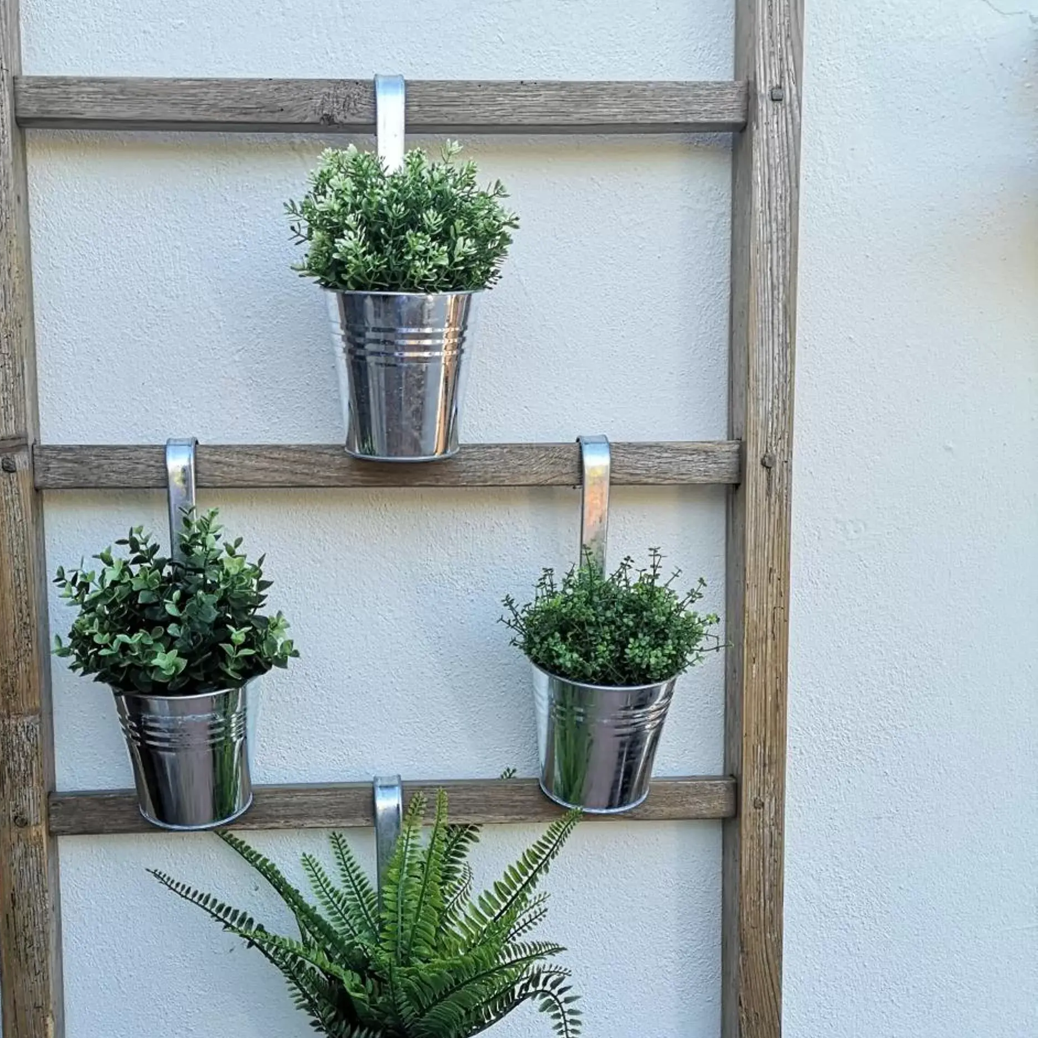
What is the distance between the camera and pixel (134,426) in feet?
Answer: 5.1
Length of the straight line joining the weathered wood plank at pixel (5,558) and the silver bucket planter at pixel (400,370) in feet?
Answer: 1.1
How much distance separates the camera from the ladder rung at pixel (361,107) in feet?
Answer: 4.9
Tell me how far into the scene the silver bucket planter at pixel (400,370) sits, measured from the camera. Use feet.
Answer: 4.7
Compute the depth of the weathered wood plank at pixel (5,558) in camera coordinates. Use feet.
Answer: 5.0
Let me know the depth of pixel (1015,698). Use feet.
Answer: 5.4
